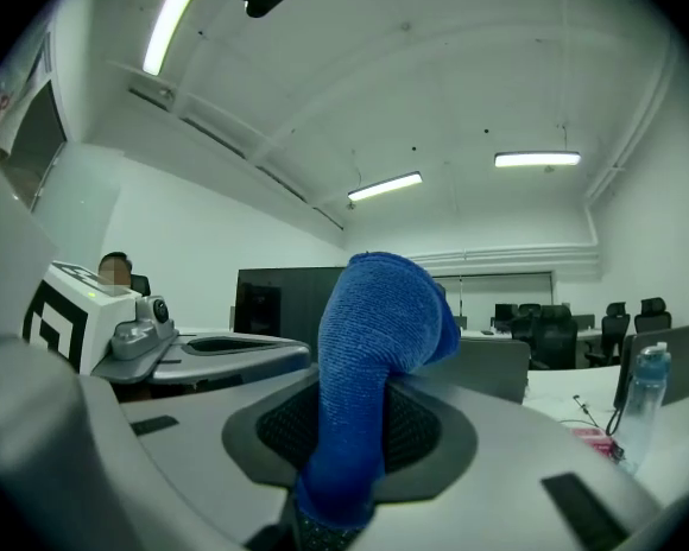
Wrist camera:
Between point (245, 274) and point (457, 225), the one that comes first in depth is point (245, 274).
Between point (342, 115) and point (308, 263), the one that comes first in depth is point (342, 115).
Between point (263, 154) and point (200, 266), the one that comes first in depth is point (200, 266).
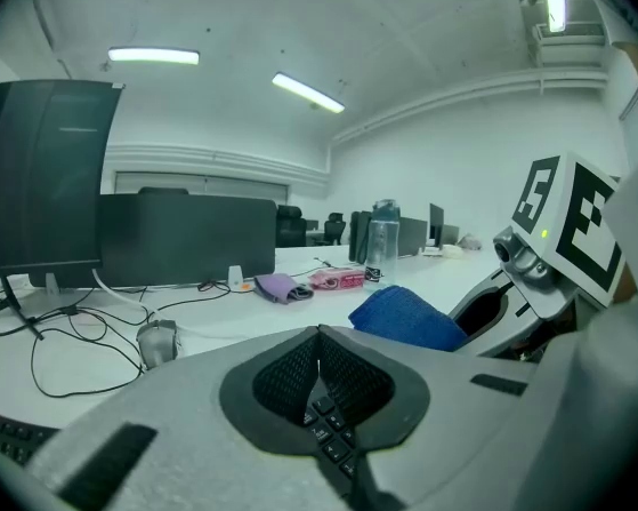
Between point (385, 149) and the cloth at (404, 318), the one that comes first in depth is the cloth at (404, 318).
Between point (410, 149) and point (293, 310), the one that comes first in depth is point (293, 310).
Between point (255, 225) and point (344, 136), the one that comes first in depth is point (255, 225).
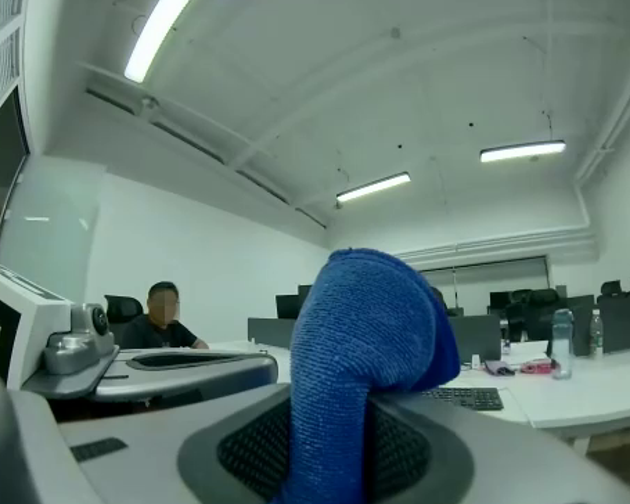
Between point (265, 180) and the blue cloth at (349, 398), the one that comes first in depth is the blue cloth at (349, 398).
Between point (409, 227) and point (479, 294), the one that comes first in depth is point (479, 294).
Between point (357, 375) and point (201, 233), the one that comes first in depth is point (357, 375).
